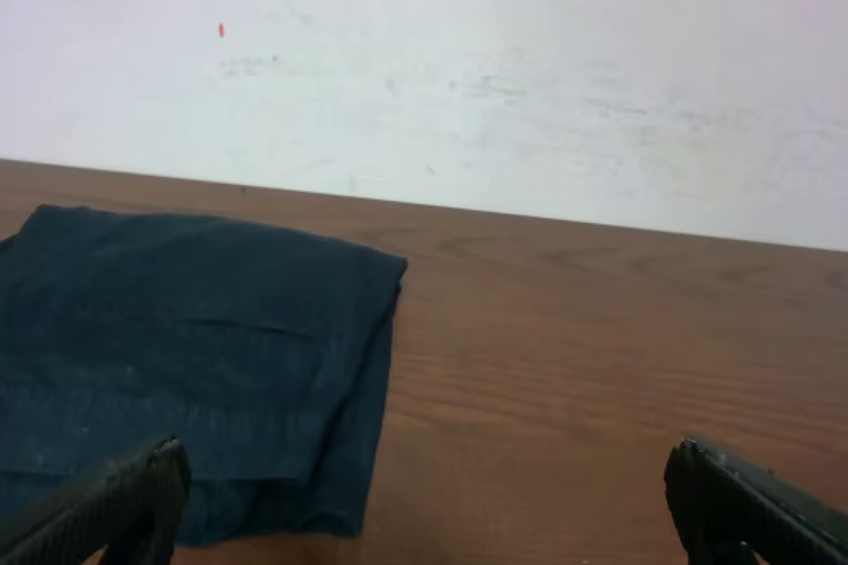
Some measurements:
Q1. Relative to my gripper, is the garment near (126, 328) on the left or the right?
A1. Left.

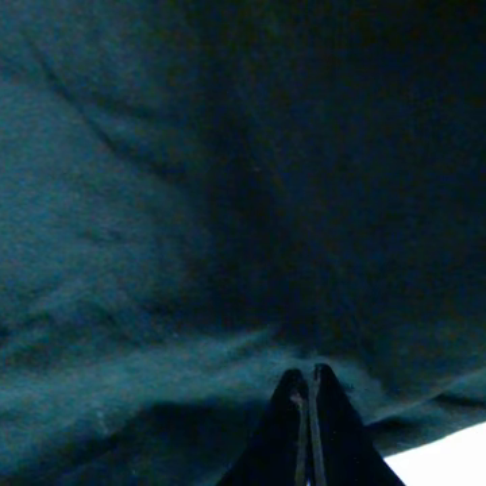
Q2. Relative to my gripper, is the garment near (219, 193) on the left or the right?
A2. Left.

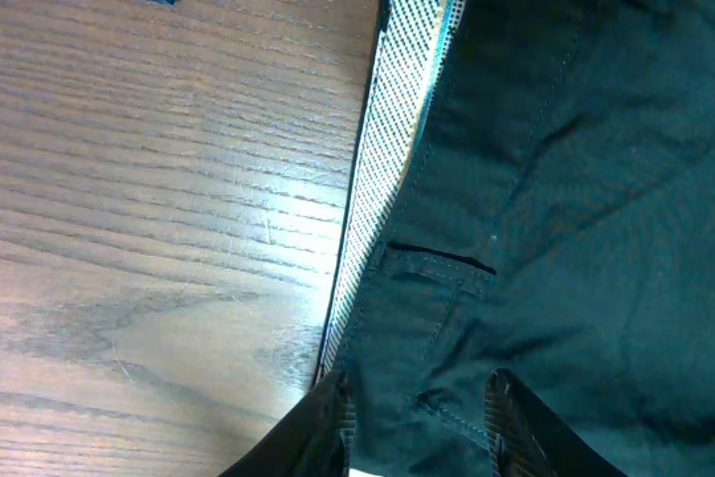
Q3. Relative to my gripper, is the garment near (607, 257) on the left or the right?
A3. Right.

